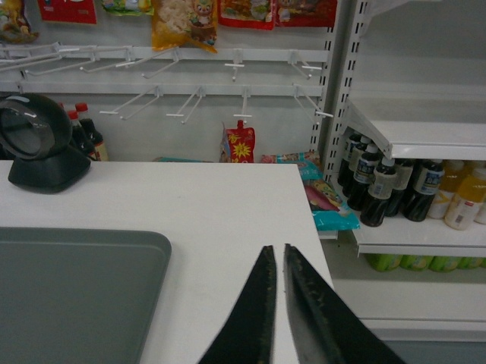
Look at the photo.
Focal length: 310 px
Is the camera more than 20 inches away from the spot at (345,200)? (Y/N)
Y
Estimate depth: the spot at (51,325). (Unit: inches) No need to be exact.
11 inches
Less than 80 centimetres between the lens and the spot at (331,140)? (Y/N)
N
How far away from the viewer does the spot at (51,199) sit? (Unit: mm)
441 millimetres
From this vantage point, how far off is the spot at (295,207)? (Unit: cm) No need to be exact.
45 centimetres
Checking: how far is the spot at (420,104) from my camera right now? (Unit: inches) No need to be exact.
35 inches
